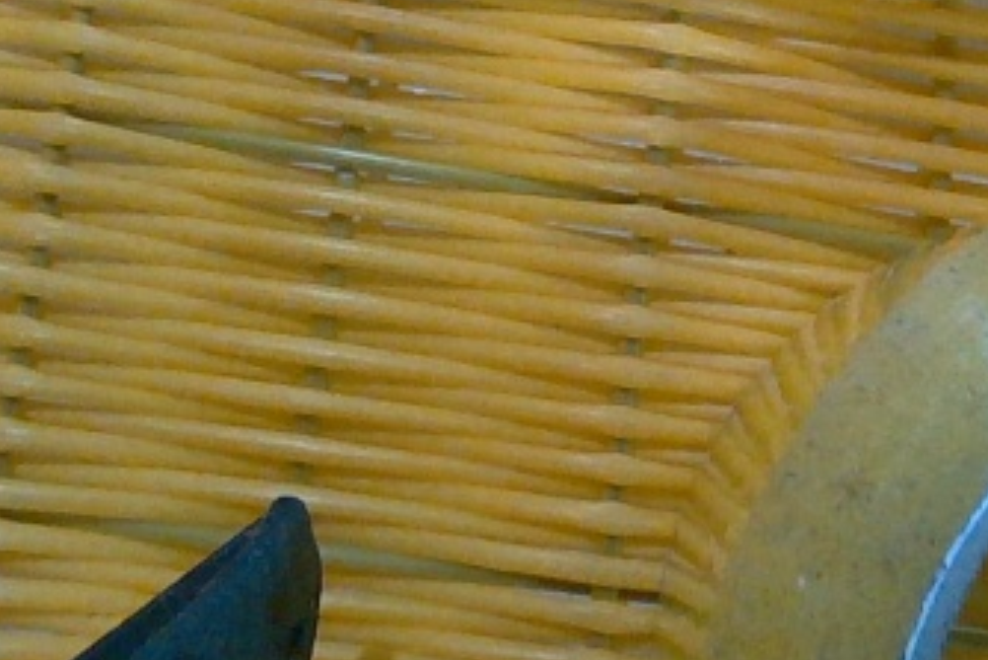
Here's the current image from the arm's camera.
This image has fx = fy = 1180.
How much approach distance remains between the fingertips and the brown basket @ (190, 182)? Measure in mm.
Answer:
46
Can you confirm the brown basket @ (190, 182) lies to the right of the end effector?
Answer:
No.
